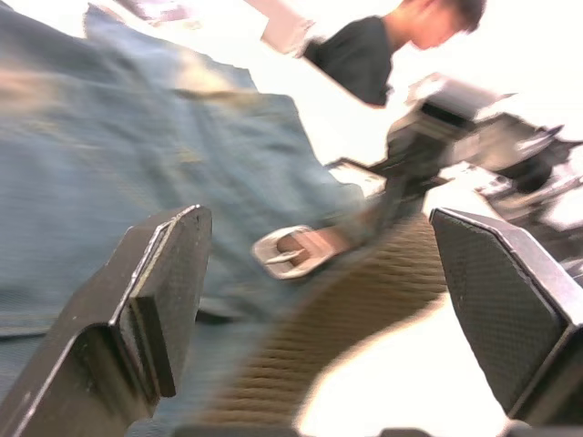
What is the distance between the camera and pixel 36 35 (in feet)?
1.094

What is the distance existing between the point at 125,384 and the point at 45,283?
0.545ft

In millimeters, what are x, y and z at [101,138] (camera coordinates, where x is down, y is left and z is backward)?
(-63, 155, -298)

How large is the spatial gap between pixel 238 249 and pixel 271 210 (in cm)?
7.7

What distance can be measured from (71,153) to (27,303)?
5.21 inches

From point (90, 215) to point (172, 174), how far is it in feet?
0.270

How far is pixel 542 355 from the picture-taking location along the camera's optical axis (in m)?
0.061

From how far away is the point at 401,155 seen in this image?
9.68 inches

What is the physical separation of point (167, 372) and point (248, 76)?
60.8cm

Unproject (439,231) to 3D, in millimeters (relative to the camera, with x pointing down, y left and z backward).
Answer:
(5, -41, -99)

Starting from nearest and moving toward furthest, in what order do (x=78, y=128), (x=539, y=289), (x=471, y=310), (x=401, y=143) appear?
(x=539, y=289) < (x=471, y=310) < (x=401, y=143) < (x=78, y=128)

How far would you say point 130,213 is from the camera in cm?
25.9

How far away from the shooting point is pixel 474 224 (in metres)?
0.082

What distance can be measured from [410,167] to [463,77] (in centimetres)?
6.3

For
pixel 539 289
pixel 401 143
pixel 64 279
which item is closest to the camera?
pixel 539 289

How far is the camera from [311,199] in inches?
16.02

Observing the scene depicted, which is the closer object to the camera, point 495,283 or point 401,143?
point 495,283

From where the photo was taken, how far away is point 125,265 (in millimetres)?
66

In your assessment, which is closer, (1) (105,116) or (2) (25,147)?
(2) (25,147)

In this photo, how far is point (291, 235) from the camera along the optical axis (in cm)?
30.2

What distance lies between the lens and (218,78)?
0.525 metres

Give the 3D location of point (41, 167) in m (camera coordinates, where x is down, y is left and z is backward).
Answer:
(-0.033, 0.172, -0.249)

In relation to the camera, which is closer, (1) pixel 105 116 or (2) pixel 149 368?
(2) pixel 149 368
